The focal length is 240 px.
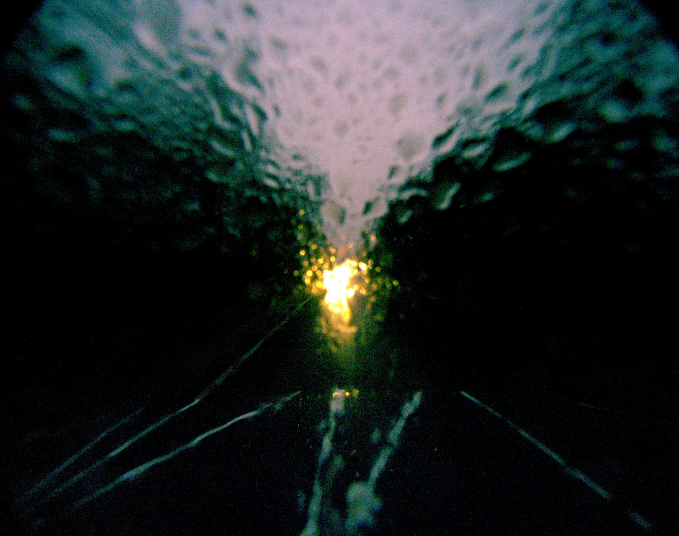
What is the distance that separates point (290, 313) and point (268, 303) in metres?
0.95

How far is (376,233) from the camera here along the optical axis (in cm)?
6634

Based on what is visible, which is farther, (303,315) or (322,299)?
(322,299)

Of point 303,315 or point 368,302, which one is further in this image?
point 368,302

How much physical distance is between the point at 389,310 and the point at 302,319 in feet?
11.3

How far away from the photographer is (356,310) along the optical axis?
944 cm

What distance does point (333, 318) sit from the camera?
319 inches

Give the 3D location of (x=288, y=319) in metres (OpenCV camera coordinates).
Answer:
(-1.81, 1.68, 8.19)

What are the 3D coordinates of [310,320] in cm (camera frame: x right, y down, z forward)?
(-100, 166, 795)

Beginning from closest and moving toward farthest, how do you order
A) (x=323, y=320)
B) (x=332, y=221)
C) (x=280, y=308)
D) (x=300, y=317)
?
1. (x=323, y=320)
2. (x=300, y=317)
3. (x=280, y=308)
4. (x=332, y=221)

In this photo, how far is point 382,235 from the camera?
2766 inches

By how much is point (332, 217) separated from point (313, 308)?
27.6 metres

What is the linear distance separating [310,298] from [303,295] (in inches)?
77.4

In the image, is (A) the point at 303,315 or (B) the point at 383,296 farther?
(B) the point at 383,296

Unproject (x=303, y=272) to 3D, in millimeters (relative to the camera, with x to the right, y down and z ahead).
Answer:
(-8763, 296, 55947)

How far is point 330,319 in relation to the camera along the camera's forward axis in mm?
8127

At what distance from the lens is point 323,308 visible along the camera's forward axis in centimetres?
1017

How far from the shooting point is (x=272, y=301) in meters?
9.47

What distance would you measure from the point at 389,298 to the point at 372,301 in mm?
1644

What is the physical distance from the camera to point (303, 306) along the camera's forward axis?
11.2 meters

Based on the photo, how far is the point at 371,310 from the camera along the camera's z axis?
916 centimetres

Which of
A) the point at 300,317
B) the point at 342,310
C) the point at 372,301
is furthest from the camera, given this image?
the point at 372,301

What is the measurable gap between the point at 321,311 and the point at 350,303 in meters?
2.30
